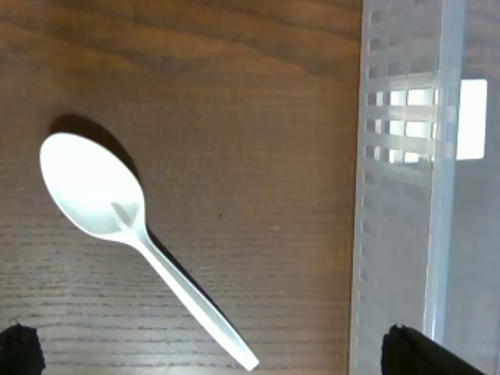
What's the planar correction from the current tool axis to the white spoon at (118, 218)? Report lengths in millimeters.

left: 44 and down: 50

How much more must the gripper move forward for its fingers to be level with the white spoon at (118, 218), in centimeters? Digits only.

13.8

